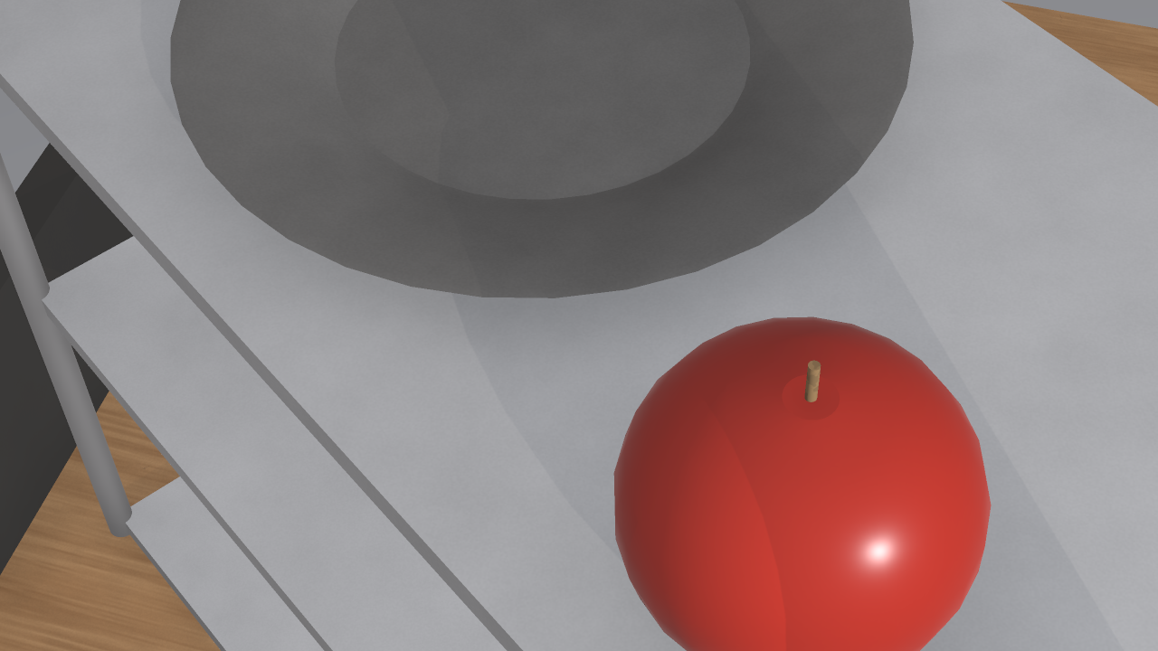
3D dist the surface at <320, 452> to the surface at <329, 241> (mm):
171
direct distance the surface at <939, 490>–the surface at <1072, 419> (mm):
102
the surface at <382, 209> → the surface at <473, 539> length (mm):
101
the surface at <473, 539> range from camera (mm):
447
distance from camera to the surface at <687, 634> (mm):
389
